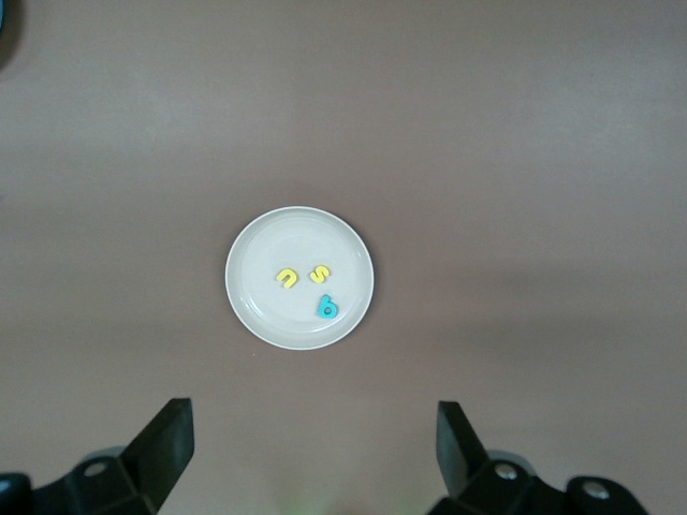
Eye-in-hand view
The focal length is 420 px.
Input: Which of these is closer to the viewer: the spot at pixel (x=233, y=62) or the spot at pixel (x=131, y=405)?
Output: The spot at pixel (x=233, y=62)
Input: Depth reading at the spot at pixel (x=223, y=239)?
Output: Around 57.1 cm
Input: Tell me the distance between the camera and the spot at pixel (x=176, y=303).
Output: Around 59.2 cm
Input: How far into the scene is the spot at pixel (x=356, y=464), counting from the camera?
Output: Around 63.6 cm
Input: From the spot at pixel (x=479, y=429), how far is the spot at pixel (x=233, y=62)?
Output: Around 61.7 cm
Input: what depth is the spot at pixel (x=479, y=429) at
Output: Around 61.7 cm
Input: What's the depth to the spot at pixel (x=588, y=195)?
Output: Around 54.7 cm
